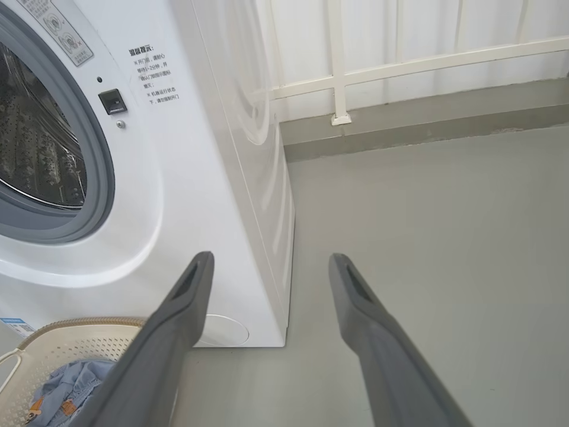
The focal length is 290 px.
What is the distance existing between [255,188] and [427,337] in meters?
0.38

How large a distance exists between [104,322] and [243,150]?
15.39 inches

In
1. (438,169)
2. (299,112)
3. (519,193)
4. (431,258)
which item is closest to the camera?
(431,258)

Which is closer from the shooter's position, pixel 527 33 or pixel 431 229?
pixel 431 229

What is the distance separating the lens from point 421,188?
803 millimetres

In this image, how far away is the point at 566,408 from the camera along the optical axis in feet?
1.25

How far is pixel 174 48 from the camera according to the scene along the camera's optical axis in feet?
0.74

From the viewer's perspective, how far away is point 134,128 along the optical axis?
286 millimetres

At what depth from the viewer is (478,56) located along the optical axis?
906 mm

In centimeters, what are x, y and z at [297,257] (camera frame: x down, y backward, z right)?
(10.5, -69.5, 3.3)

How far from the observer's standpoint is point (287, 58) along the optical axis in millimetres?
929

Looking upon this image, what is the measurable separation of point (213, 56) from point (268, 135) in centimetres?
25.4

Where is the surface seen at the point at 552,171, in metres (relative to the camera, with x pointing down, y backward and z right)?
(-0.107, -0.753, 0.676)

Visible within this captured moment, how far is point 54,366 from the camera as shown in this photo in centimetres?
49.6

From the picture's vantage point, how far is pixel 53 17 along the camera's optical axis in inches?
8.92

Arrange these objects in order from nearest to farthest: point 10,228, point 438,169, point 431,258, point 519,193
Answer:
point 10,228 → point 431,258 → point 519,193 → point 438,169

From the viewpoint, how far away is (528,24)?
2.831ft

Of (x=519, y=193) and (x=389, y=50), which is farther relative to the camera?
(x=389, y=50)

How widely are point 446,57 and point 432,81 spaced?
0.12m

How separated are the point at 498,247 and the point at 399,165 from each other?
387 millimetres

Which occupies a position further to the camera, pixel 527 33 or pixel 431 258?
pixel 527 33

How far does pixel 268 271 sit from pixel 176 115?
0.865ft

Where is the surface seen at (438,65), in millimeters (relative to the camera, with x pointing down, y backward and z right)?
(-462, -923, 482)
